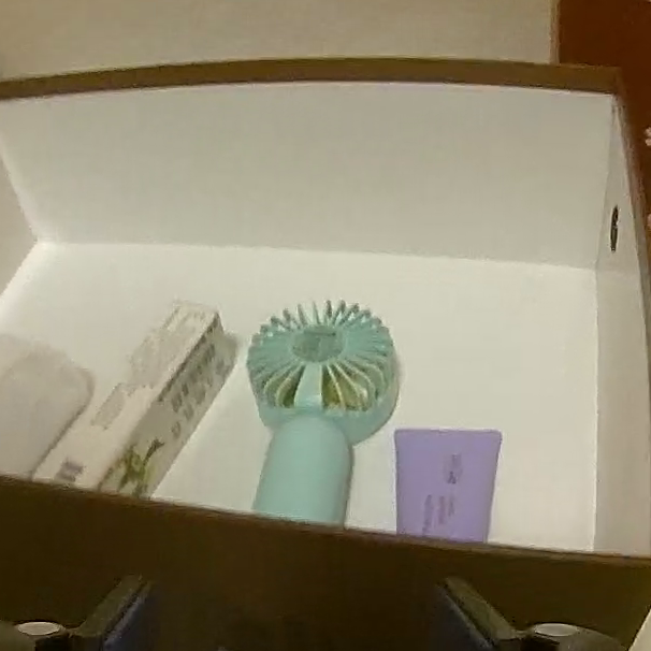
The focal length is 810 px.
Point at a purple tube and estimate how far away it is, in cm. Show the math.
Position in the image: (447, 480)
Edges: (395, 484), (494, 486)
Span in pixels = sqrt((494 - 395)**2 + (486 - 484)**2) = 99 px
Actual span ~ 4.0 cm
Distance from the camera = focal length * actual span / span in pixels = 810 * 4.0 / 99 = 32.7 cm
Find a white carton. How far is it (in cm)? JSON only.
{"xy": [147, 410], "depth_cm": 32.6}
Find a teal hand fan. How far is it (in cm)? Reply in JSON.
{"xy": [316, 390], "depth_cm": 32.4}
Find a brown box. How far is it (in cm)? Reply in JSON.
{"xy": [185, 561], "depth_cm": 20.8}
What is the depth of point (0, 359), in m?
0.416
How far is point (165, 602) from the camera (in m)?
0.236
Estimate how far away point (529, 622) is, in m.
0.188
